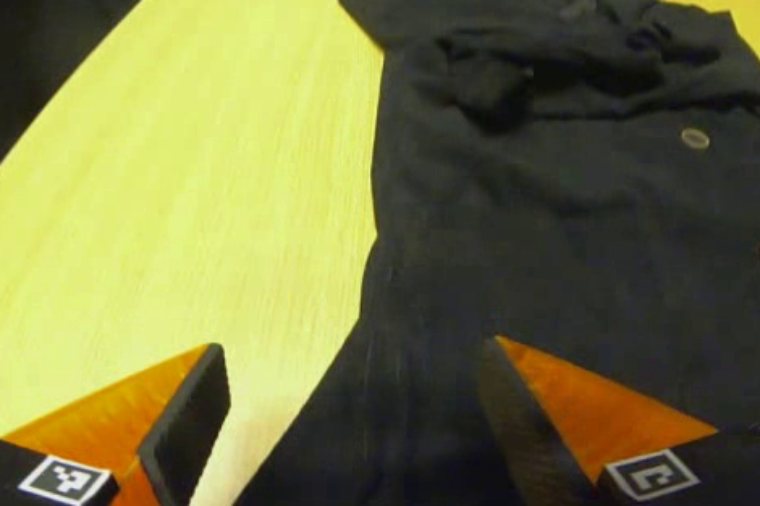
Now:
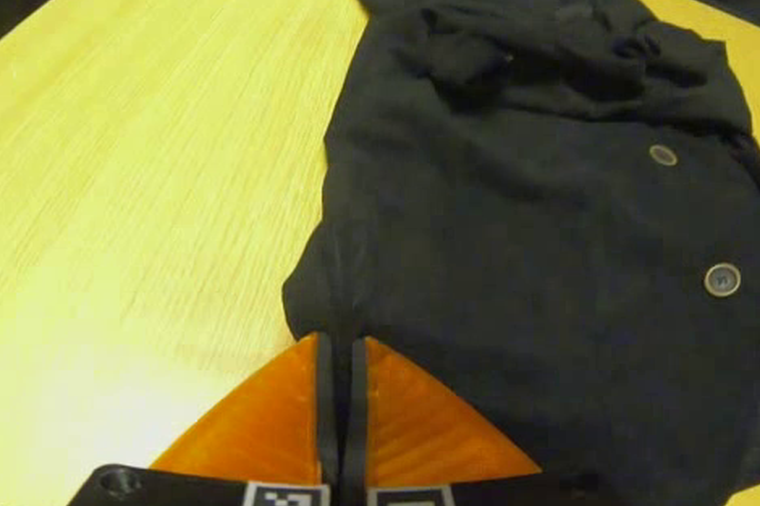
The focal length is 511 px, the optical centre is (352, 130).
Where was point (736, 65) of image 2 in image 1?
[744, 31]
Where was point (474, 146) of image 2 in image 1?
[520, 174]
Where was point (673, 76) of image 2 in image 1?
[688, 57]
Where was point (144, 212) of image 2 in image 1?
[211, 297]
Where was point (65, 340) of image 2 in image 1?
hidden
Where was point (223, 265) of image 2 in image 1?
[303, 338]
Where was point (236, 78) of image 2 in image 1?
[268, 142]
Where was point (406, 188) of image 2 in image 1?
[463, 229]
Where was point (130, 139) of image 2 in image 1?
[177, 224]
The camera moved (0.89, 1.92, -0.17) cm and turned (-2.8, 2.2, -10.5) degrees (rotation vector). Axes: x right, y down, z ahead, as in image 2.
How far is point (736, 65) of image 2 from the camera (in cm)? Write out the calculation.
Match in image 1: (744, 31)
Lens distortion: too large to triangulate
Estimated depth ~ 47.3 cm
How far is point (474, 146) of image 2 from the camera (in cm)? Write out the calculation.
Match in image 1: (520, 174)
Lens distortion: too large to triangulate
Estimated depth ~ 26.7 cm
